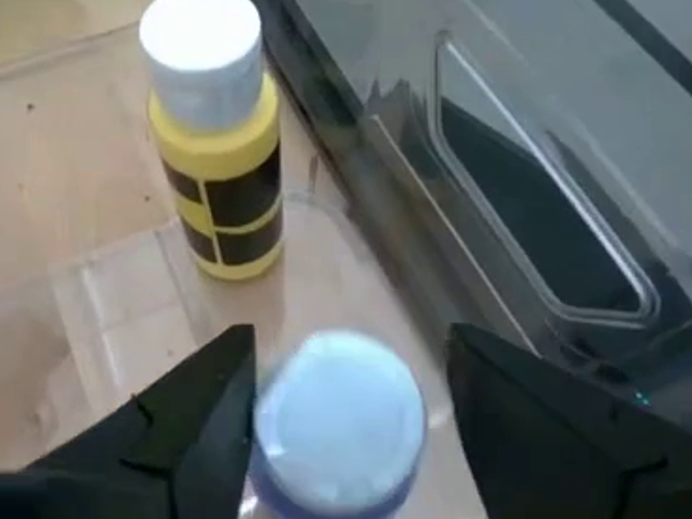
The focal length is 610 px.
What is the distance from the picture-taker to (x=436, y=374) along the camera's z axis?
7.78 inches

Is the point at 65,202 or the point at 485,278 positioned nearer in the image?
the point at 485,278

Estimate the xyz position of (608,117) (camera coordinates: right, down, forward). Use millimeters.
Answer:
(556, -303, 1346)

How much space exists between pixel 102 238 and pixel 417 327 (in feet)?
0.374

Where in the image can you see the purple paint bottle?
(336, 429)

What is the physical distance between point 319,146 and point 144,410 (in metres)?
0.175

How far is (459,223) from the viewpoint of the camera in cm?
20.4

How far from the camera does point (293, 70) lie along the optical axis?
23.8 centimetres

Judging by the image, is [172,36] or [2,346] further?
[2,346]

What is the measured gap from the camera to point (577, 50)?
4.679ft

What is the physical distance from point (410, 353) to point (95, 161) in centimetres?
13.7

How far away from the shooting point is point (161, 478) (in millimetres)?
57

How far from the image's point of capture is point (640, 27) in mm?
1476

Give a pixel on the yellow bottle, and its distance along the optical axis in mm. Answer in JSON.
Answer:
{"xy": [215, 134], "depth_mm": 144}

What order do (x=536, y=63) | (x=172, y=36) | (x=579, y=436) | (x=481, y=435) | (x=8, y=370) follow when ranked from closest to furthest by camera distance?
(x=579, y=436)
(x=481, y=435)
(x=172, y=36)
(x=8, y=370)
(x=536, y=63)

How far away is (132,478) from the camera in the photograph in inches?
2.20

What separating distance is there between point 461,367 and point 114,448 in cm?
5.9

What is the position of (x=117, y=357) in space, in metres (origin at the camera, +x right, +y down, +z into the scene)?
(-0.074, 0.032, 0.193)

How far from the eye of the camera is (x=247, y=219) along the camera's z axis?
17.1 cm
